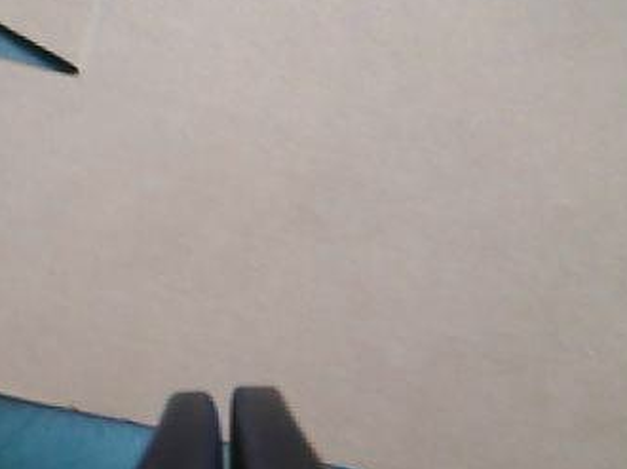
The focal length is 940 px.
dist the box at column 377, row 147 to the spot at column 95, row 118:
0.09 m
the box at column 377, row 147 observed depth:
0.31 m
farther-by the spot at column 485, row 40 vs the spot at column 95, row 118:
0.05 m
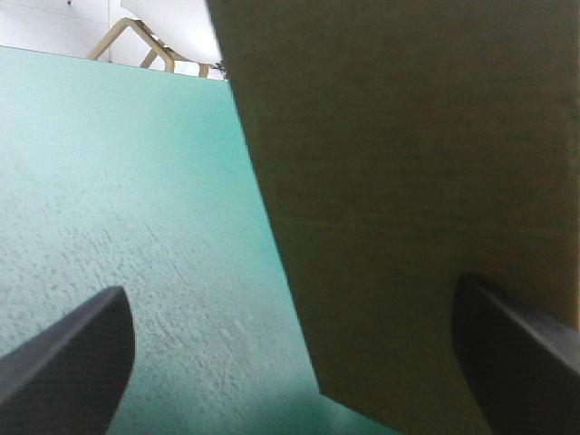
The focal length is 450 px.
dist the spot at column 205, row 100 to the spot at column 467, row 271:
0.69 m
the spot at column 159, row 226 observed depth:
0.44 m
